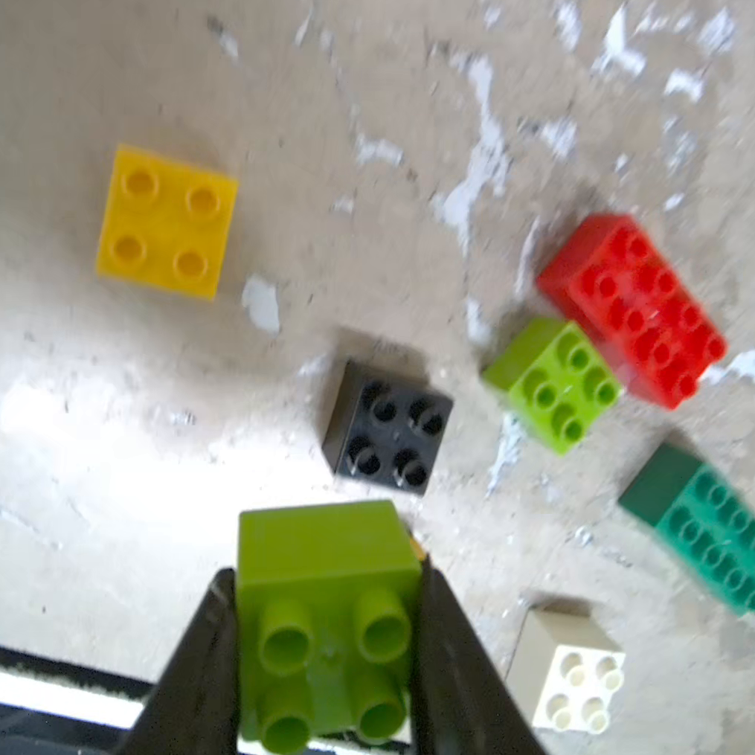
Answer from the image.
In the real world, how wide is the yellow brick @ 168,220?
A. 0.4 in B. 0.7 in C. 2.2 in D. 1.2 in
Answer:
D.
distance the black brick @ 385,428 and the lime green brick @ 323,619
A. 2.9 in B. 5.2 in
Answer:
A.
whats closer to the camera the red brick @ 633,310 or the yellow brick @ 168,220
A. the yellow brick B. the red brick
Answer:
A.
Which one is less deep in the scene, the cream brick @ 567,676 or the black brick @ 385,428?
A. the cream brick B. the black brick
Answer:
B.
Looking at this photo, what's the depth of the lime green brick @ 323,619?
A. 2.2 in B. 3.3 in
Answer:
B.
